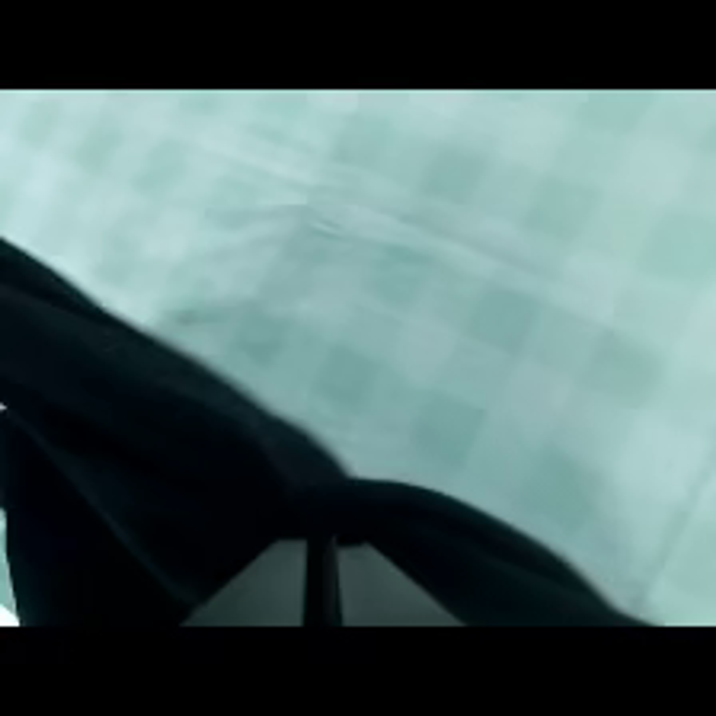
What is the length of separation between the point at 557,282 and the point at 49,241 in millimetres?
416

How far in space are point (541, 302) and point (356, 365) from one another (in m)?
0.12

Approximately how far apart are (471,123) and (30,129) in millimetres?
397

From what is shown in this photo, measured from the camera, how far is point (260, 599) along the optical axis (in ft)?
0.46

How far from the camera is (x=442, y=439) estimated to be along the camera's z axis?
460 mm

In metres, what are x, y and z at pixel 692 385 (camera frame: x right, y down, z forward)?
(0.211, -0.007, 0.407)

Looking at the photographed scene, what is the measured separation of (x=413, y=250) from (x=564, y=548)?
0.690 ft

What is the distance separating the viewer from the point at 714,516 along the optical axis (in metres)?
0.39

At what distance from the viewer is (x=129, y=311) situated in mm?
577

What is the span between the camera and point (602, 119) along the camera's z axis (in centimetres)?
45.3

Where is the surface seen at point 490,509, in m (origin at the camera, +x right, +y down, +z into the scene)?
(0.108, 0.067, 0.441)

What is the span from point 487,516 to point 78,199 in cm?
42.3

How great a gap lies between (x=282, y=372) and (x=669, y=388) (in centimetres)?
24.3

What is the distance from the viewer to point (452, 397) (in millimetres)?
461

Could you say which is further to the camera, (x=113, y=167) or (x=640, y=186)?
(x=113, y=167)

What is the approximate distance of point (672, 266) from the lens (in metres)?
0.42

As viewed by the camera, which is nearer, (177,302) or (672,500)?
(672,500)

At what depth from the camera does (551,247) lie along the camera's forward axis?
451mm

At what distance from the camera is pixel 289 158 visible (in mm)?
538

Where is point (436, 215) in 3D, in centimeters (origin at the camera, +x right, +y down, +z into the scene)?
(8.3, -12.1, 48.5)
